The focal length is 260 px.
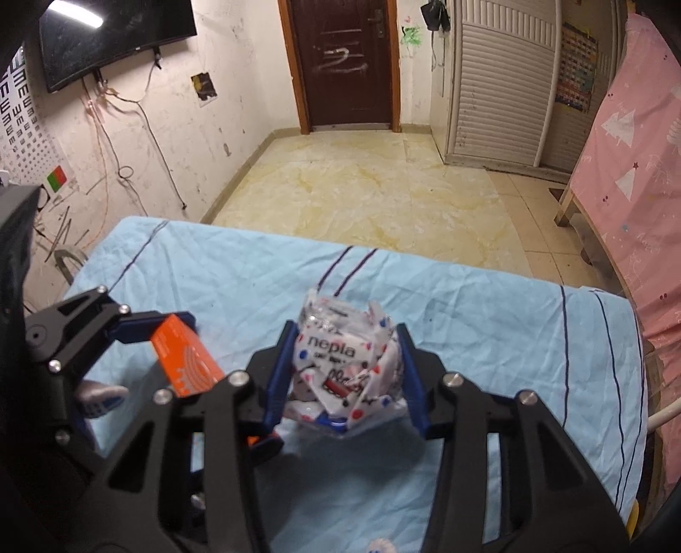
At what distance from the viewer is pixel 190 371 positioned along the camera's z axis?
10.6 centimetres

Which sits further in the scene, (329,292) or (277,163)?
(277,163)

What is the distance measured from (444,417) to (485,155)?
1.951 m

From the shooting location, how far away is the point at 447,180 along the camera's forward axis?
1.536 meters

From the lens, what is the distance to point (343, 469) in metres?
0.097

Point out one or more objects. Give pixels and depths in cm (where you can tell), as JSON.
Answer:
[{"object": "crumpled white wrapper", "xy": [345, 362], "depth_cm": 9.5}, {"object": "blue sheet", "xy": [490, 315], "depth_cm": 13.5}, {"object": "dark brown door", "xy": [345, 60], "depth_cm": 165.4}, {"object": "yellowish tiled floor", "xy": [375, 187], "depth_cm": 152.2}, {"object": "pink curtain", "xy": [630, 162]}]

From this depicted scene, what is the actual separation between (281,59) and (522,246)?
2252 millimetres

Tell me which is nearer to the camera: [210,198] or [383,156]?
[210,198]

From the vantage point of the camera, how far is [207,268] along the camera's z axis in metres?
0.184

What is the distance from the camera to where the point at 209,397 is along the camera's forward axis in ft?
0.218

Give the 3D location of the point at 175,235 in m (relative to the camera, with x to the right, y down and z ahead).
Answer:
(-0.165, -0.032, 0.217)

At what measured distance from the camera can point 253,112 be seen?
5.894ft

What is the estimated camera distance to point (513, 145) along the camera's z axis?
1414mm

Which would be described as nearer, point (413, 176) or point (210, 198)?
point (210, 198)

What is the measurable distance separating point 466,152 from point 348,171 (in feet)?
2.776

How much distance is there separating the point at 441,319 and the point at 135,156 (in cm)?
129.4

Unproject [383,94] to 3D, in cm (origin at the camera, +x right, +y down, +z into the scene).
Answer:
(32.5, -147.5, 185.3)

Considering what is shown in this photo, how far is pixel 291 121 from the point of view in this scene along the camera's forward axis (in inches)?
83.73
